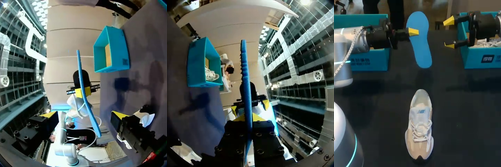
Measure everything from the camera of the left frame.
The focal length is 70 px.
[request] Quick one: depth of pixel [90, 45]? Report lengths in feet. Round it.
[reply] Pixel [90, 45] is at a depth of 6 ft.
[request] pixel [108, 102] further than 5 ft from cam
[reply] No
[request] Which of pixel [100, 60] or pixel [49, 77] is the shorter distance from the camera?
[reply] In the comparison between pixel [100, 60] and pixel [49, 77], the closer to the camera is pixel [100, 60].
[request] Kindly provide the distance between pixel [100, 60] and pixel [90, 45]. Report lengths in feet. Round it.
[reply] The direct distance between pixel [100, 60] and pixel [90, 45] works out to 4 ft.
